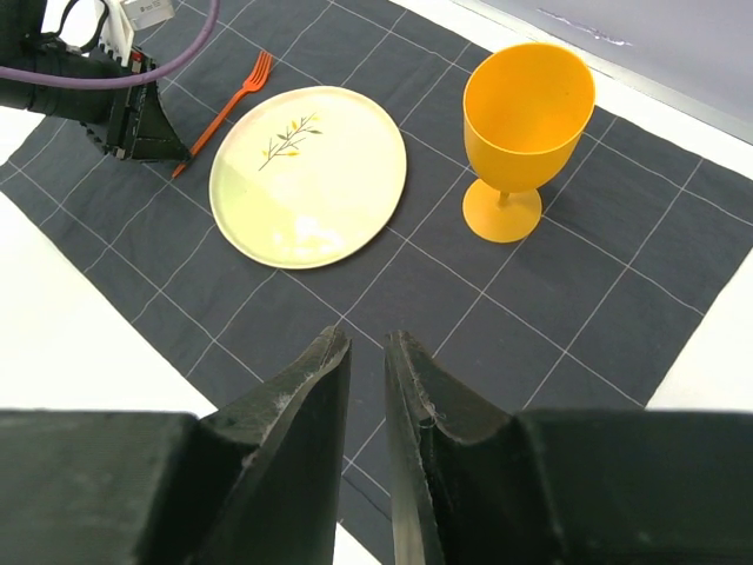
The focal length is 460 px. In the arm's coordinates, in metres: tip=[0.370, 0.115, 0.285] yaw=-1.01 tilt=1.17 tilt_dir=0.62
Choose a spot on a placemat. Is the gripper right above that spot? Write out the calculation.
Placemat: pixel (579, 314)
Spot straight below the gripper: (417, 390)
Offset right in the picture ≈ 0.144 m
Offset up in the picture ≈ 0.063 m
Picture right, in the arm's axes = (cos(yaw), sin(yaw)) = (cos(-1.01), sin(-1.01)) = (0.532, -0.847)
Picture up, in the arm's axes = (-sin(yaw), cos(yaw)) = (0.847, 0.532)
Move = offset right × picture right + offset up × picture up = 0.144 × (0.532, -0.847) + 0.063 × (0.847, 0.532) = (0.130, -0.088) m
Target = tip + move = (0.370, 0.115) + (0.130, -0.088) = (0.500, 0.027) m
Distance to move = √(0.130² + (-0.088)²) = 0.157 m
Lined up (within 0.02 m)? 0.157 ≥ 0.02, so no
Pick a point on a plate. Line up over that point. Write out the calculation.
Plate: pixel (307, 179)
Spot straight below the gripper: (417, 390)
Offset right in the picture ≈ -0.110 m
Offset up in the picture ≈ 0.214 m
Picture right, in the arm's axes = (cos(yaw), sin(yaw)) = (cos(-1.01), sin(-1.01)) = (0.532, -0.847)
Picture up, in the arm's axes = (-sin(yaw), cos(yaw)) = (0.847, 0.532)
Move = offset right × picture right + offset up × picture up = -0.110 × (0.532, -0.847) + 0.214 × (0.847, 0.532) = (0.123, 0.207) m
Target = tip + move = (0.370, 0.115) + (0.123, 0.207) = (0.493, 0.322) m
Distance to move = √(0.123² + 0.207²) = 0.241 m
Lined up before the move (within 0.02 m)? 0.241 ≥ 0.02, so no
